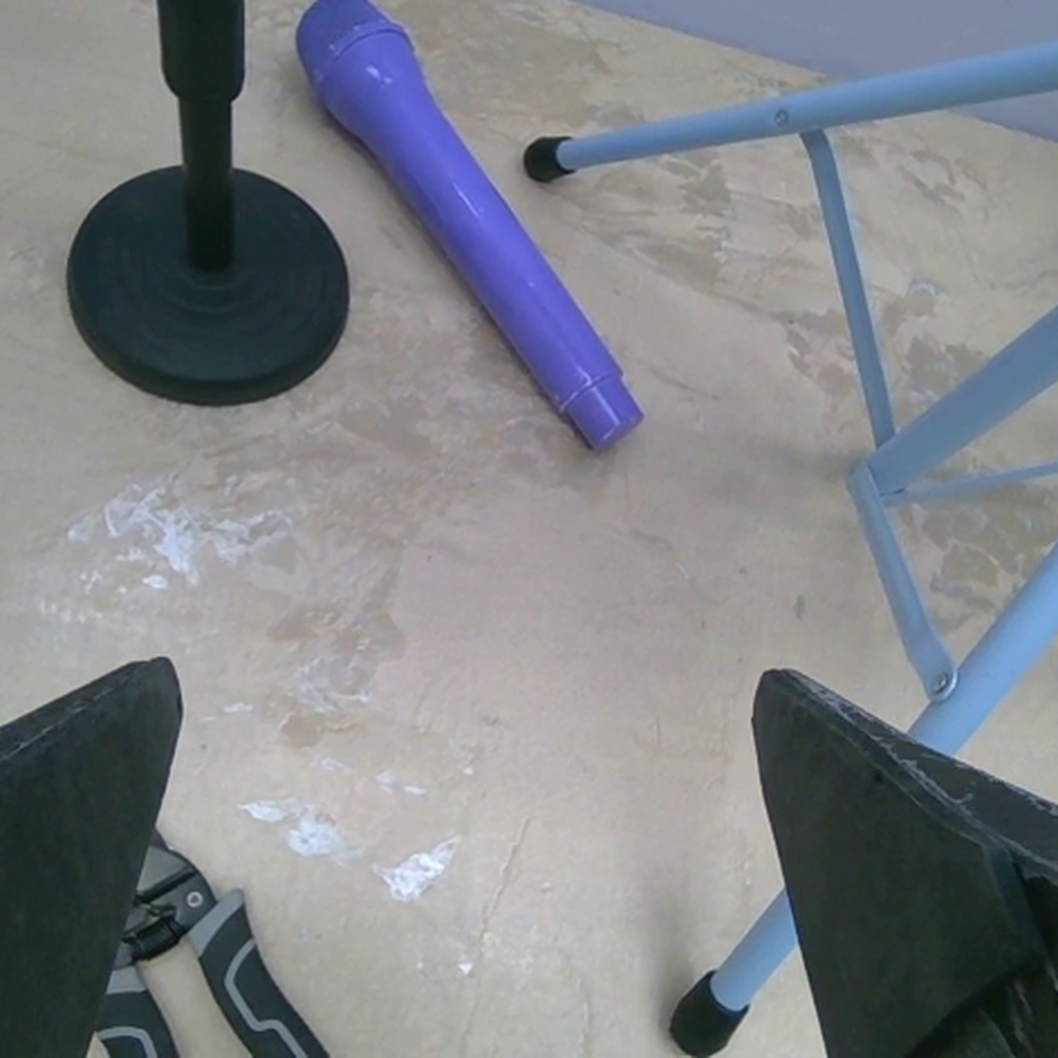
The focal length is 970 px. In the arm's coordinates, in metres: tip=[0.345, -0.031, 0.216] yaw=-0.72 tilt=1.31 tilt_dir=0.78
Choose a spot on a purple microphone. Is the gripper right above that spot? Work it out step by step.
Purple microphone: pixel (350, 43)
Going straight down, the gripper lands at: (348, 856)
Error right in the image ≈ -0.029 m
Error up in the image ≈ 0.324 m
Image right, in the arm's axes = (cos(yaw), sin(yaw)) = (cos(-0.72), sin(-0.72)) = (0.752, -0.659)
Image up, in the arm's axes = (-sin(yaw), cos(yaw)) = (0.659, 0.752)
Move = error right × image right + error up × image up = -0.029 × (0.752, -0.659) + 0.324 × (0.659, 0.752) = (0.192, 0.263) m
Target = tip + move = (0.345, -0.031) + (0.192, 0.263) = (0.537, 0.232) m
Distance to move = √(0.192² + 0.263²) = 0.326 m
Lined up (within 0.02 m)? 0.326 ≥ 0.02, so no
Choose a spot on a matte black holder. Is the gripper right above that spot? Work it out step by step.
Matte black holder: pixel (205, 272)
Going straight down, the gripper lands at: (348, 856)
Error right in the image ≈ -0.075 m
Error up in the image ≈ 0.211 m
Image right, in the arm's axes = (cos(yaw), sin(yaw)) = (cos(-0.72), sin(-0.72)) = (0.752, -0.659)
Image up, in the arm's axes = (-sin(yaw), cos(yaw)) = (0.659, 0.752)
Move = error right × image right + error up × image up = -0.075 × (0.752, -0.659) + 0.211 × (0.659, 0.752) = (0.083, 0.208) m
Target = tip + move = (0.345, -0.031) + (0.083, 0.208) = (0.428, 0.177) m
Distance to move = √(0.083² + 0.208²) = 0.224 m
Lined up (within 0.02 m)? 0.224 ≥ 0.02, so no
